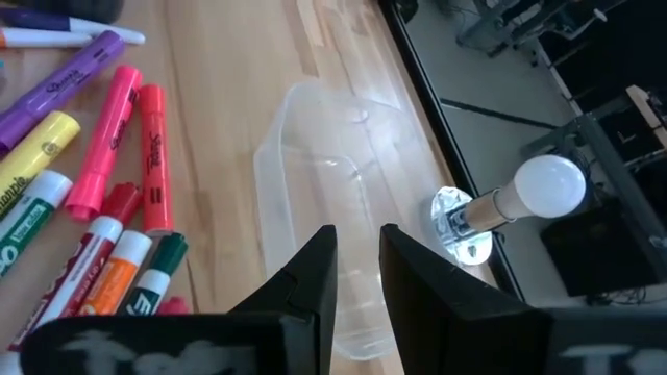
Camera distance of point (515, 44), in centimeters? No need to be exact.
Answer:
354 centimeters
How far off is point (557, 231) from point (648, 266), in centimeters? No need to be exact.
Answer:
50 centimeters
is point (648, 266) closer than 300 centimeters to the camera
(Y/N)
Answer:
Y
